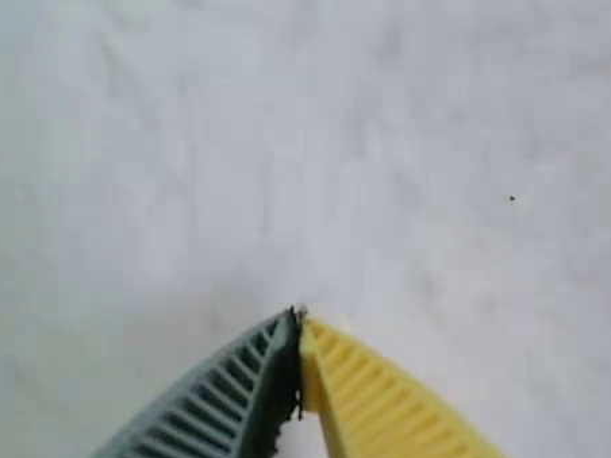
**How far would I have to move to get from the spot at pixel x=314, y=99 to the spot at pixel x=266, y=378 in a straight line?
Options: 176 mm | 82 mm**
82 mm

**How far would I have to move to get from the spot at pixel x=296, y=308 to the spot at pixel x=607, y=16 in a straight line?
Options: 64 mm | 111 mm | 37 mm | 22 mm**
111 mm

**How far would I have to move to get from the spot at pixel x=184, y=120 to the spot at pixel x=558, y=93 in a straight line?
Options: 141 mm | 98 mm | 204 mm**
98 mm

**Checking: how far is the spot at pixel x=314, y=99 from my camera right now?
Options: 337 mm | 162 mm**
162 mm

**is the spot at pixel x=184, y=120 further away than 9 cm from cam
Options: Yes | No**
Yes

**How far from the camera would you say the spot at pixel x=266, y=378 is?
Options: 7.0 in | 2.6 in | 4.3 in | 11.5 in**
4.3 in

